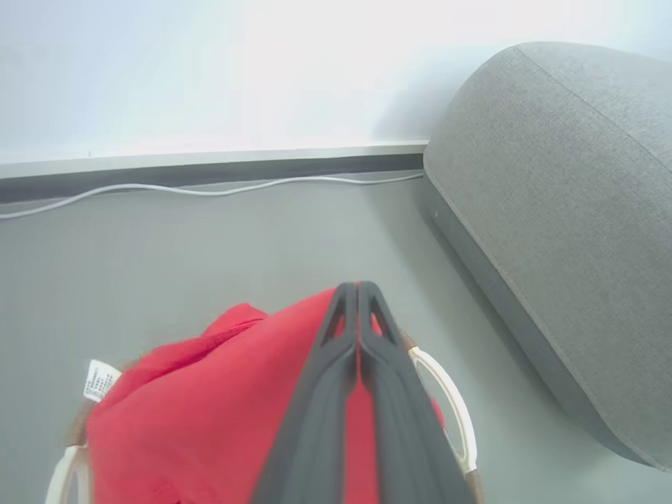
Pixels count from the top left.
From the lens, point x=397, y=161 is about 30.0 inches away.
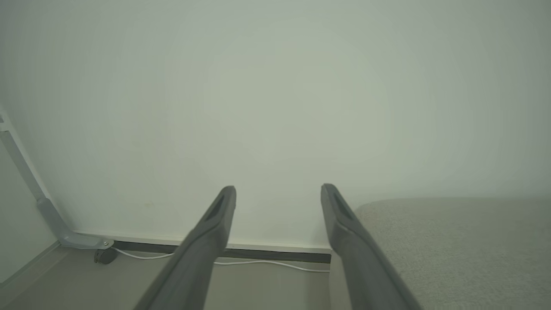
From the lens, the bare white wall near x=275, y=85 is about 18.7 inches away.
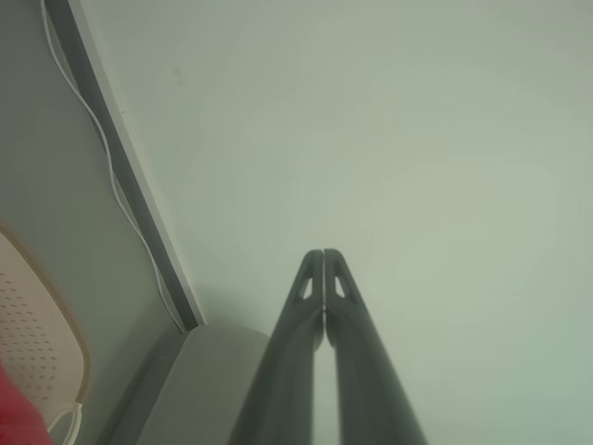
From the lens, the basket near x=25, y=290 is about 15.2 inches away.
